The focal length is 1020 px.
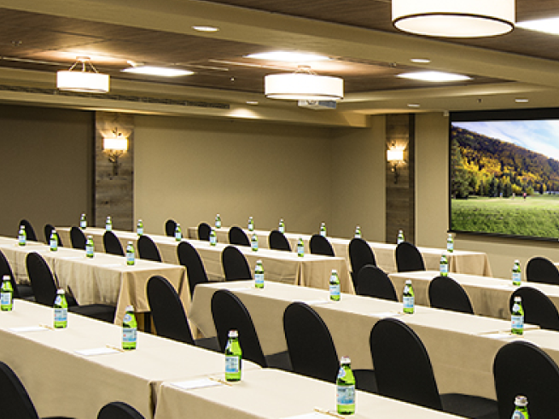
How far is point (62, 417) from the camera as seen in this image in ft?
14.7

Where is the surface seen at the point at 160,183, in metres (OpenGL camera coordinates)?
(-1.78, 0.41, -16.21)

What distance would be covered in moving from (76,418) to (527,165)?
11.1 metres

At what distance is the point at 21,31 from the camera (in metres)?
8.47

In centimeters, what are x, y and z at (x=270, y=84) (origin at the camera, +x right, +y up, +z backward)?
(-6, 113, -939)

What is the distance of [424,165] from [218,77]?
513 centimetres

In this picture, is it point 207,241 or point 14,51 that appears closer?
point 14,51

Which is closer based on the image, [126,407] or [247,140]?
[126,407]

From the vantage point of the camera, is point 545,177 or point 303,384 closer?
point 303,384

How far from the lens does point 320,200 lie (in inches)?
715

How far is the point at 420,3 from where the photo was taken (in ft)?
14.3

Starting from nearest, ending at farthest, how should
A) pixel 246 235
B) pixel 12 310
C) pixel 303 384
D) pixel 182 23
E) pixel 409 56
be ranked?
pixel 303 384, pixel 12 310, pixel 182 23, pixel 409 56, pixel 246 235

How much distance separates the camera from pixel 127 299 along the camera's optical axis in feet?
25.3

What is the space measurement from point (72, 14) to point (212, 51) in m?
3.07

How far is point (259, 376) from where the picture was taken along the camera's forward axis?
3.90 meters

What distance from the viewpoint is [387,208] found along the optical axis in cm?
1678

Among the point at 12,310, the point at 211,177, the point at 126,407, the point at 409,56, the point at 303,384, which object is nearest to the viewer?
the point at 126,407

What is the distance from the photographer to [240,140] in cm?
1711

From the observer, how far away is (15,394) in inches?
130

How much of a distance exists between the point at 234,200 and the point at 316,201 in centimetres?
166

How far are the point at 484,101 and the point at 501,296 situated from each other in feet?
20.8

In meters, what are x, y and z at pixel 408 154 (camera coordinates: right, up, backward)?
(2.05, 0.89, -16.19)

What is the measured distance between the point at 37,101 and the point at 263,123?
15.6 feet
